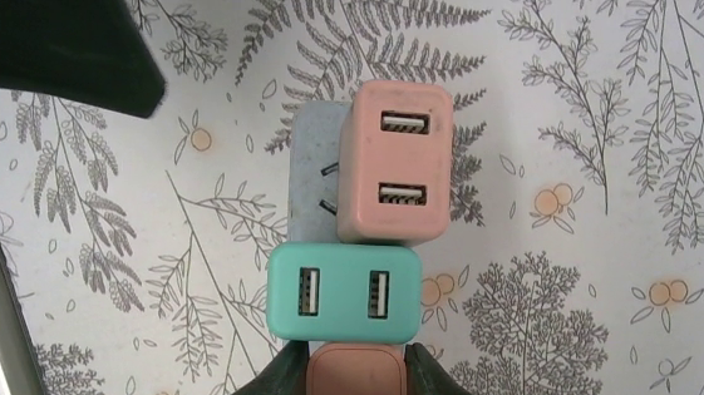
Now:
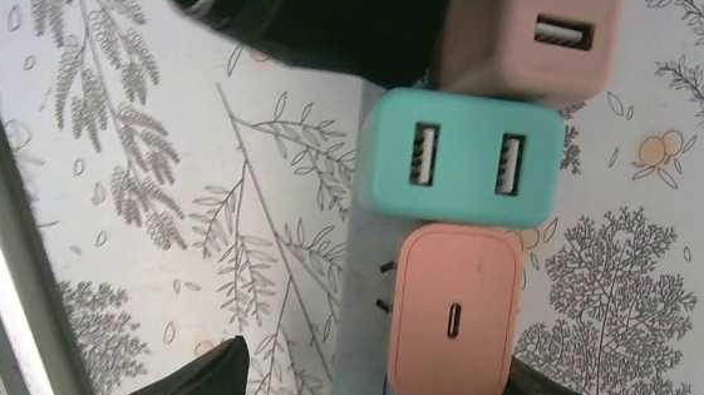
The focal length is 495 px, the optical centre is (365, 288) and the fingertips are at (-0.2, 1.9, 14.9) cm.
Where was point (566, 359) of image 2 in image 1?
[493, 393]
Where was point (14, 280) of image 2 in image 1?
out of view
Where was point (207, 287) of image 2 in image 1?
[163, 343]
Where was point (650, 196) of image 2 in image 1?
[550, 241]
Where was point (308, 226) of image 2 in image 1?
[248, 285]
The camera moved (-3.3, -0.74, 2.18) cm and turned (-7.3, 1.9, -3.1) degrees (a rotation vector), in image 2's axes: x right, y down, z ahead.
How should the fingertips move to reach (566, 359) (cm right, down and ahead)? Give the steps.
Same point in image 1: (493, 393)
Lens distortion: small
With the camera's turn undone = (493, 393) rotated by (7.3, -1.9, 3.1) degrees = (469, 334)
Parallax in x = 469 - 566 = -97 px
Pixels from centre = 469 - 365 = 104 px
Depth = (focal length * move right - pixels from centre * move ahead) / parallax = (495 * (-3.3) - 104 * 2.18) / (-97) = (-1633.5 - 226.72) / (-97) = -1860.22 / (-97) = 19.2 cm
Right of the camera = (x - centre x) * depth / focal length = (566 - 365) * 19.2 / 495 = 7.8 cm
Down from the camera = (y - centre y) * depth / focal length = (359 - 288) * 19.2 / 495 = 2.8 cm
Offset = (right, down, depth) - fingertips = (7.8, 2.8, 19.2) - (-0.2, 1.9, 14.9) = (8.0, 0.9, 4.3) cm
Would the fingertips close on that exact spot? no
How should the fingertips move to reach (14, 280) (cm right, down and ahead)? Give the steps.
Same point in image 1: out of view, so can't triangulate
Estimated depth: about 17.4 cm
Right of the camera: about -12.5 cm
Down from the camera: about -0.3 cm
Offset = (right, down, depth) - fingertips = (-12.5, -0.3, 17.4) - (-0.2, 1.9, 14.9) = (-12.3, -2.2, 2.5) cm
Would the fingertips close on that exact spot? no
